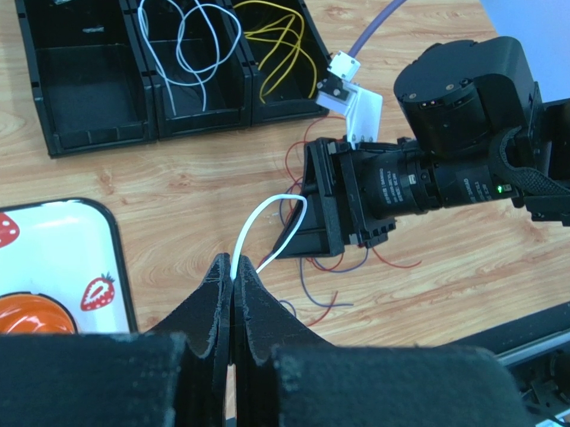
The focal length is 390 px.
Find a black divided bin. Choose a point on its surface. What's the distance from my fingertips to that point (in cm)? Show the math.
Where the fingertips would meet: at (233, 266), depth ≈ 14.9 cm
Black divided bin: at (88, 72), depth ≈ 49.4 cm
Forward = object depth − fingertip depth = 49.4 − 14.9 = 34.5 cm
Right of the fingertips ≈ -18.8 cm
Down from the fingertips ≈ -20.6 cm
Total distance = √(forward² + right² + down²) = √(34.5² + (-18.8)² + (-20.6)²) = 44.4 cm
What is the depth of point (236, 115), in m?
0.484
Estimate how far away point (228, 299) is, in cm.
10.0
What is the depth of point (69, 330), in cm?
32.1
